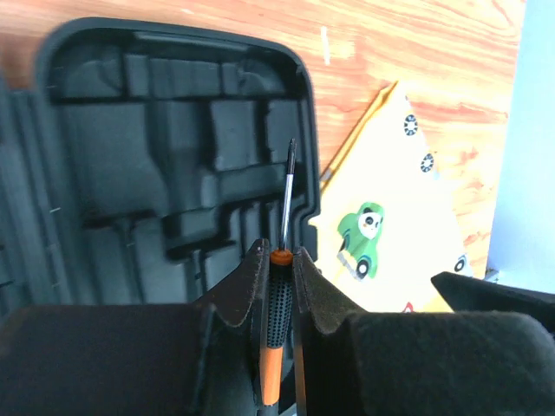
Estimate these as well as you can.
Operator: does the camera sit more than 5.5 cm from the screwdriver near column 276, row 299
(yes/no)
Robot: Yes
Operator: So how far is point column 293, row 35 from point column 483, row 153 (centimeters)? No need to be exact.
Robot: 35 cm
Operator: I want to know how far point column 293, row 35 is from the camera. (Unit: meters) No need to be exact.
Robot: 0.23 m
